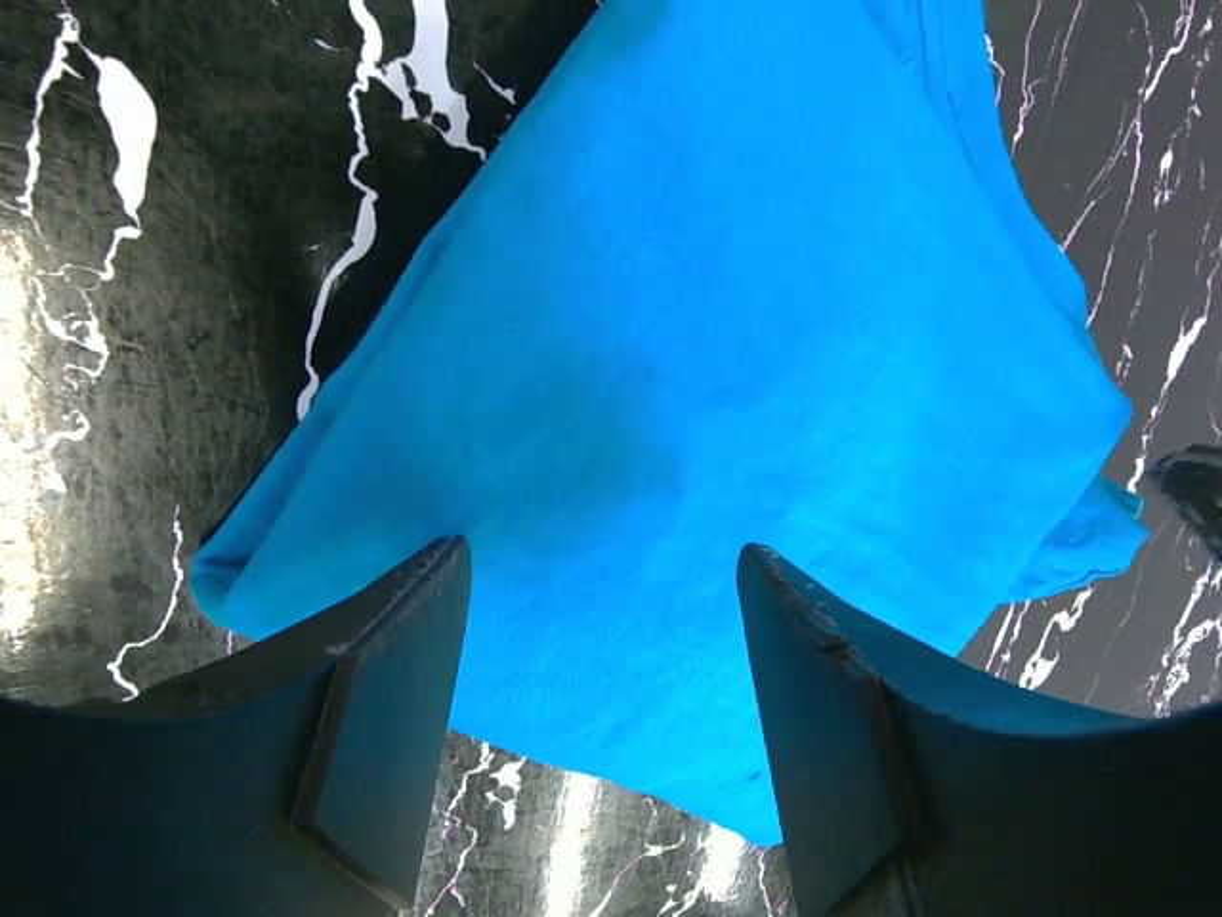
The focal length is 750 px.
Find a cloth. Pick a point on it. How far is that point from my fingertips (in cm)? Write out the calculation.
Where the fingertips would meet: pixel (604, 562), depth: about 14.9 cm
Cloth: pixel (749, 295), depth: about 16.3 cm
Ahead = object depth - fingertip depth = 16.3 - 14.9 = 1.4 cm
Right of the fingertips: about 3.2 cm
Down from the fingertips: about -5.7 cm
Total distance = sqrt(ahead^2 + right^2 + down^2) = sqrt(1.4^2 + 3.2^2 + (-5.7)^2) = 6.7 cm
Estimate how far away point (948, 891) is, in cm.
6.6
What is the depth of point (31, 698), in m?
0.164
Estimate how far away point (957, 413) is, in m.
0.209
